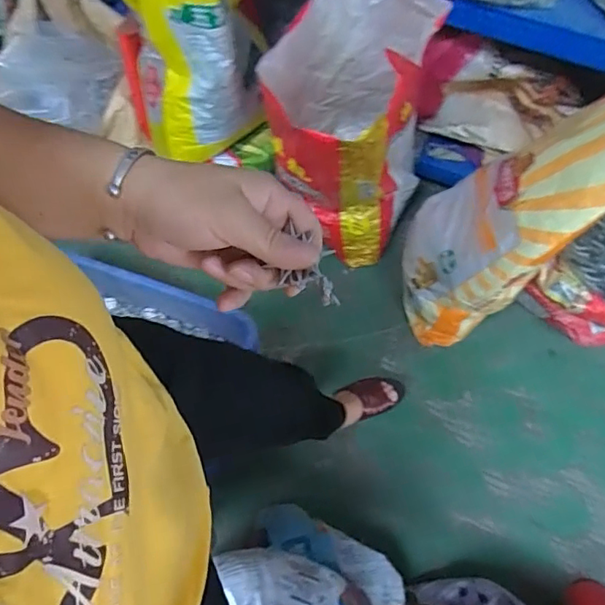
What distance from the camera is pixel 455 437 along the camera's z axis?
1.196 metres

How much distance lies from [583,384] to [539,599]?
49.3 cm

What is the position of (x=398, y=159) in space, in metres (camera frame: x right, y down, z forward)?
(0.214, -0.314, 1.168)

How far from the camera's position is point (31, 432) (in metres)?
0.177

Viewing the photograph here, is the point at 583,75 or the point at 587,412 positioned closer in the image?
the point at 583,75

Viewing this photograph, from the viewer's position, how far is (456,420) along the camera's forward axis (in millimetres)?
1206

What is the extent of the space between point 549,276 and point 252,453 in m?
0.779

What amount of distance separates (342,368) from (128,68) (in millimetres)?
858

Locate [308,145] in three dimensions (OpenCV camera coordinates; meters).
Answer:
(0.010, -0.259, 0.881)

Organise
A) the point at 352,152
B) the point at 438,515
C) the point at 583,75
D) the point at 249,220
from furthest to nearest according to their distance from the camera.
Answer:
the point at 438,515 > the point at 583,75 > the point at 352,152 > the point at 249,220

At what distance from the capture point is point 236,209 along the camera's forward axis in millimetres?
276

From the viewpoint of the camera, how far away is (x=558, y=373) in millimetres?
1261

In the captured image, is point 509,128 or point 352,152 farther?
point 509,128

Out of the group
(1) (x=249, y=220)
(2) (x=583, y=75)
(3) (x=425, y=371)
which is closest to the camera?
(1) (x=249, y=220)

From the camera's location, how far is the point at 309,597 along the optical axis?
769 millimetres

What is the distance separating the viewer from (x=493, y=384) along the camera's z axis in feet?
3.999

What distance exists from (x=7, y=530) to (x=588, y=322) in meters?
1.252

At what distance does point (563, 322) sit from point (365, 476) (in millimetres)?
578

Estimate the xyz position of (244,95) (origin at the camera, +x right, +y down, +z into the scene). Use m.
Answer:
(-0.118, -0.420, 1.086)

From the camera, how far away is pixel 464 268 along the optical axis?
1.083 m

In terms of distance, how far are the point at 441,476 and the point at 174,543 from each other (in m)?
1.007

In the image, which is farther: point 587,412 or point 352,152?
point 587,412

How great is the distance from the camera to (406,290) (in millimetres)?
1260
